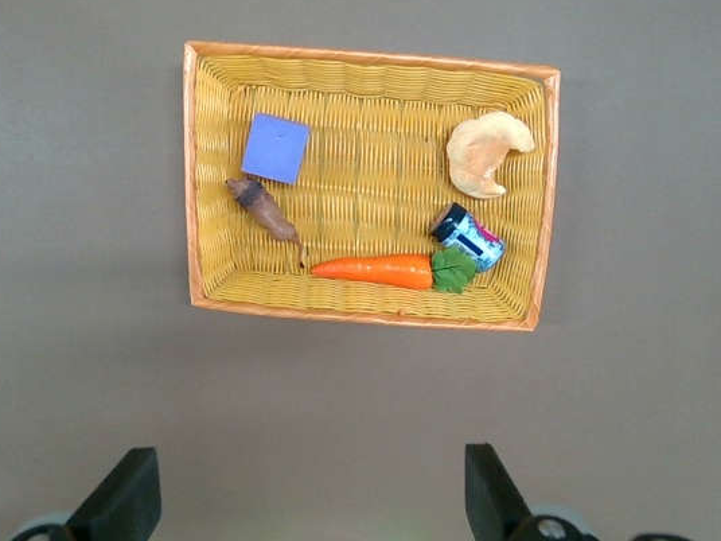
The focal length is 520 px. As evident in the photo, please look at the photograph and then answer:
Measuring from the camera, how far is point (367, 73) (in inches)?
21.72

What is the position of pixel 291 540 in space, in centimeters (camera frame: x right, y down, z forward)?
(-9.4, 36.3, 70.0)

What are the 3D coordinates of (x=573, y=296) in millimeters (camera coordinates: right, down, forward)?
(262, 32, 647)

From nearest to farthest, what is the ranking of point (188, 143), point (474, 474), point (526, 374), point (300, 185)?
point (474, 474) < point (188, 143) < point (300, 185) < point (526, 374)

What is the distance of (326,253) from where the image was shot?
2.069 feet

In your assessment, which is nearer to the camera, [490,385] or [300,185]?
[300,185]

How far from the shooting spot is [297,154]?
21.70 inches

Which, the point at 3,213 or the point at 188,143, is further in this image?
the point at 3,213

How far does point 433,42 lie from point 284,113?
190 millimetres

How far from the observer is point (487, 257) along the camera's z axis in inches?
23.23

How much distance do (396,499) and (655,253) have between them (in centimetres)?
45.3

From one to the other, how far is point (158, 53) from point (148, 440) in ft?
1.582

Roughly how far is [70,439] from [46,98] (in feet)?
1.409

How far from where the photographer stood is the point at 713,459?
2.255 ft

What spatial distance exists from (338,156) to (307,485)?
0.425 metres

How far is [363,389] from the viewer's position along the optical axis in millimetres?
664

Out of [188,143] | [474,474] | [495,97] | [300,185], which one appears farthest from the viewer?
[300,185]

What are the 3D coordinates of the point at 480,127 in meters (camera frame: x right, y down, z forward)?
(0.129, -0.154, 0.558)

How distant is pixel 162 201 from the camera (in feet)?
2.034

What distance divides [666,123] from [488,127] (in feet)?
0.754

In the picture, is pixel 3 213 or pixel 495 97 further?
pixel 3 213

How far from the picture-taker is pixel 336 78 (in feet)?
1.846

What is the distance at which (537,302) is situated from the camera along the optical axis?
0.591 metres
